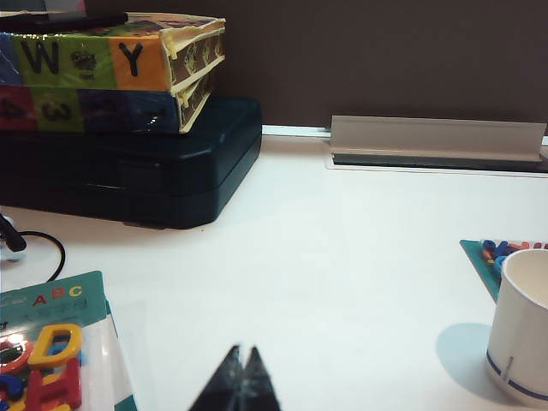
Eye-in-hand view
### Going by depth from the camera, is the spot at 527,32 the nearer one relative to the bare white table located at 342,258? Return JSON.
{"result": false}

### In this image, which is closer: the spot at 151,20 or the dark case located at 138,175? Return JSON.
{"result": "dark case located at 138,175"}

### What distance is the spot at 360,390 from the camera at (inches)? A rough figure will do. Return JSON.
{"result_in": 10}

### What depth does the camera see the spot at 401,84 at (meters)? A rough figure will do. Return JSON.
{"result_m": 0.68}

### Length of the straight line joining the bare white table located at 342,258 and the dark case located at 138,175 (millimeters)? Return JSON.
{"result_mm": 231}

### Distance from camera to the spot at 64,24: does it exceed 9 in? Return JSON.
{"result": true}

